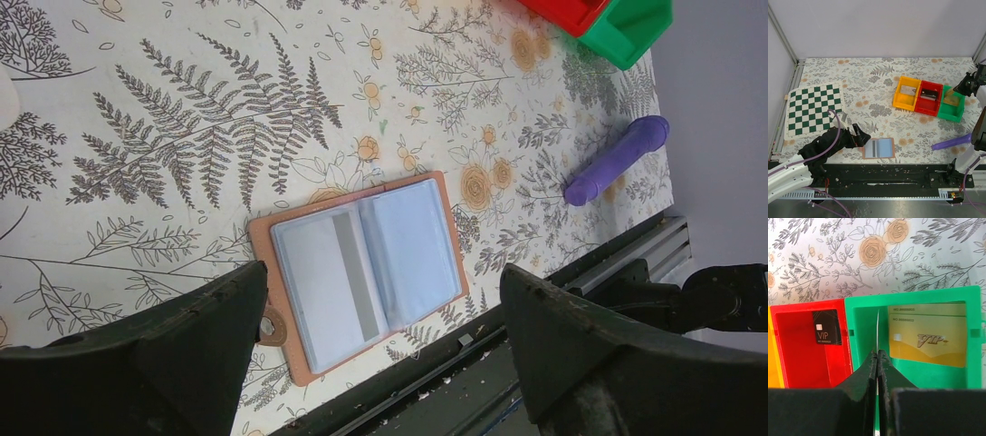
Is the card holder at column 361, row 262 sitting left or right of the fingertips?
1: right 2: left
2

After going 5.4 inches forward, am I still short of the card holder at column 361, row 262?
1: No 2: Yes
1

